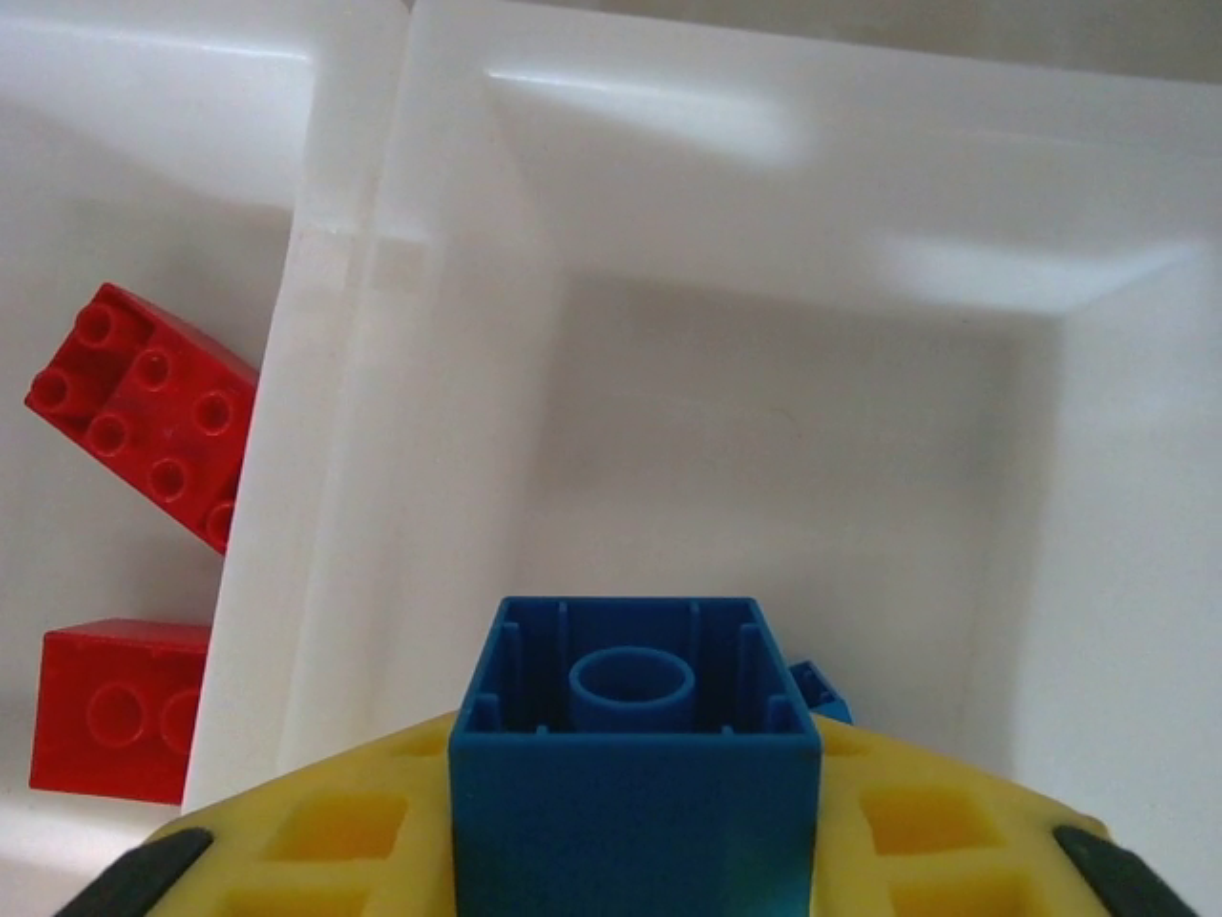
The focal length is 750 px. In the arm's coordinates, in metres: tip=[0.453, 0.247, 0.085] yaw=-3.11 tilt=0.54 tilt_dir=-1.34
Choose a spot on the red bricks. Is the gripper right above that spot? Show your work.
Red bricks: pixel (144, 411)
Where the gripper would land: (616, 750)
Error right in the picture ≈ -0.102 m
Error up in the picture ≈ 0.051 m
Picture right, in the arm's axes = (cos(yaw), sin(yaw)) = (cos(-3.11), sin(-3.11)) = (-1.000, -0.032)
Picture up, in the arm's axes = (-sin(yaw), cos(yaw)) = (0.032, -1.000)
Move = error right · picture right + error up · picture up = -0.102 · (-1.000, -0.032) + 0.051 · (0.032, -1.000) = (0.104, -0.048) m
New position = tip + move = (0.453, 0.247) + (0.104, -0.048) = (0.557, 0.199) m
Distance to move = √(0.104² + (-0.048)²) = 0.115 m
Lined up (within 0.02 m)? 0.115 ≥ 0.02, so no
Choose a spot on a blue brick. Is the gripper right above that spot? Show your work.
Blue brick: pixel (634, 736)
Where the gripper would land: (616, 750)
Error right in the picture ≈ 0.004 m
Error up in the picture ≈ 0.011 m
Picture right, in the arm's axes = (cos(yaw), sin(yaw)) = (cos(-3.11), sin(-3.11)) = (-1.000, -0.032)
Picture up, in the arm's axes = (-sin(yaw), cos(yaw)) = (0.032, -1.000)
Move = error right · picture right + error up · picture up = 0.004 · (-1.000, -0.032) + 0.011 · (0.032, -1.000) = (-0.004, -0.011) m
New position = tip + move = (0.453, 0.247) + (-0.004, -0.011) = (0.449, 0.236) m
Distance to move = √((-0.004)² + (-0.011)²) = 0.012 m
Lined up (within 0.02 m)? 0.012 < 0.02, so yes
